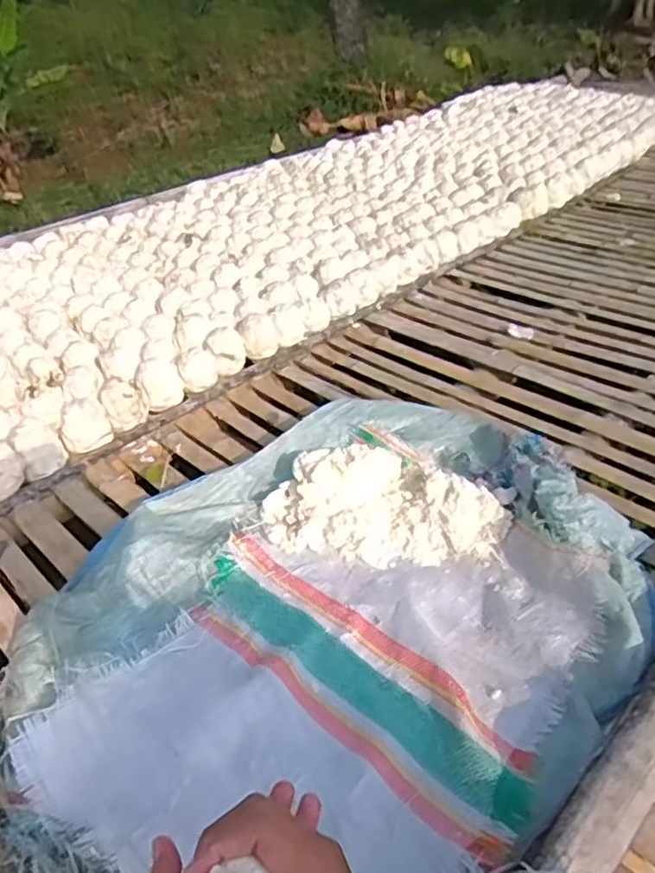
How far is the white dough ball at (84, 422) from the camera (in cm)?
120.6
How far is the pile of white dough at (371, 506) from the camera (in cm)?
101.3
